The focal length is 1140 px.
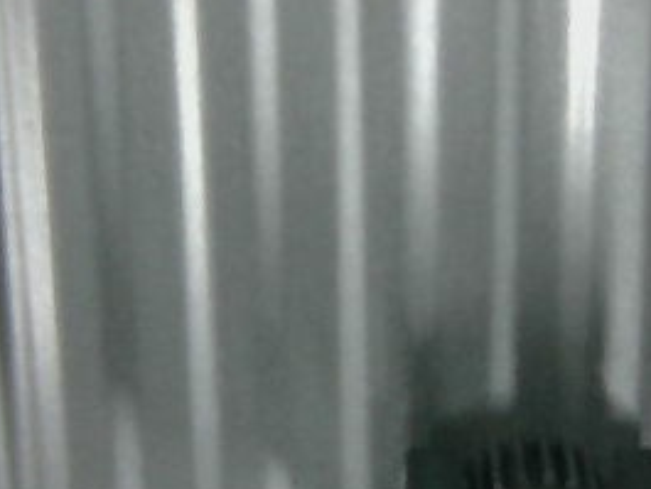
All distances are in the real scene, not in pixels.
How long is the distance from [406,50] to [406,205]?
0.021 meters

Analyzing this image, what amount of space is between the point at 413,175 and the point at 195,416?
0.045m

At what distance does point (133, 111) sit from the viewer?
0.490ft

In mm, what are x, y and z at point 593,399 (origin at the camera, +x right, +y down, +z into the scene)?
(37, 21, 157)

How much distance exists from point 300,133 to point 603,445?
60 millimetres

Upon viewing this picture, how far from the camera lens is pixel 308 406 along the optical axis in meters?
0.161

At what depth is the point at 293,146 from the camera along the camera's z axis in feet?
0.489

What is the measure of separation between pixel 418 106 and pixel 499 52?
1.3cm

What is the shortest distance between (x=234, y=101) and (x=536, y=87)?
3.9 cm

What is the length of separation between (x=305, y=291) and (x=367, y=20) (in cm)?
3.7

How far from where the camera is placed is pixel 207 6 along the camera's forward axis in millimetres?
144

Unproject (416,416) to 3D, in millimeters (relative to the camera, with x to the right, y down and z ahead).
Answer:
(13, 23, 160)

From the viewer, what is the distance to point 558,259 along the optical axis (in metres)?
0.151

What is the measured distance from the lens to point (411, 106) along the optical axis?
14.6 cm

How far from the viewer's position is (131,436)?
0.538ft

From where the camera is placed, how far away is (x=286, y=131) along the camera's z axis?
0.149 metres

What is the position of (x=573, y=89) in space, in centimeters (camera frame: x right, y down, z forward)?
(3.2, -2.0, 14.4)

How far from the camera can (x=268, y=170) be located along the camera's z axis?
15.1 centimetres
